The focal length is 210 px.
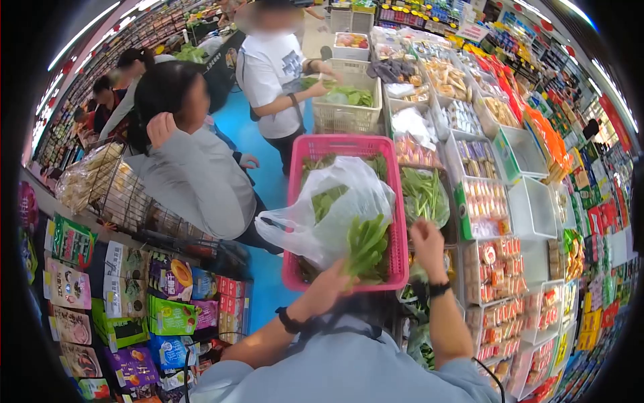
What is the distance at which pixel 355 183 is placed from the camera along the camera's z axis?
67.8 cm

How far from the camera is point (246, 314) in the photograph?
1.308 meters

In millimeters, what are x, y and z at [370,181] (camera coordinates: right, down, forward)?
(133, -79, 703)

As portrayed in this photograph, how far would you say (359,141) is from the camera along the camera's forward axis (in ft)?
2.872

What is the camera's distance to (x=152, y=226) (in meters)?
1.213

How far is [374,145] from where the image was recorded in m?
0.874

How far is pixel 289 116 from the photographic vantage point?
1033 mm

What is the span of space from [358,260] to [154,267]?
3.150 feet

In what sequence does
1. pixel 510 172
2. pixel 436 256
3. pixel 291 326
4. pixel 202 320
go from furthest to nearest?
pixel 202 320 > pixel 510 172 > pixel 436 256 > pixel 291 326

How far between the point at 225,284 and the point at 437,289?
1.339m

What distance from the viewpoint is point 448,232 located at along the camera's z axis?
2.803ft

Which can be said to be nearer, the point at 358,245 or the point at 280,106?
the point at 358,245

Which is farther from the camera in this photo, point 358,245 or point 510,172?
point 510,172

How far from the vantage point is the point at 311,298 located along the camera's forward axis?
37.5 cm

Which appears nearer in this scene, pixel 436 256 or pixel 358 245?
pixel 358 245

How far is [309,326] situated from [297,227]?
0.297 meters

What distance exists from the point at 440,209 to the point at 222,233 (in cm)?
77.4

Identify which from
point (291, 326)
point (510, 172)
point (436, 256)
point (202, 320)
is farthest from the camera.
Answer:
point (202, 320)

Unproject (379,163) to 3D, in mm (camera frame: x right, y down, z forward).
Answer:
(201, -173, 858)

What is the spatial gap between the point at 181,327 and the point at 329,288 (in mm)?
904

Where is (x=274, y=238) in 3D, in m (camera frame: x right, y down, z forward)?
(-0.165, 0.097, 0.570)

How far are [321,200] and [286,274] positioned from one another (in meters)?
0.291

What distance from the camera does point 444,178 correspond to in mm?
915
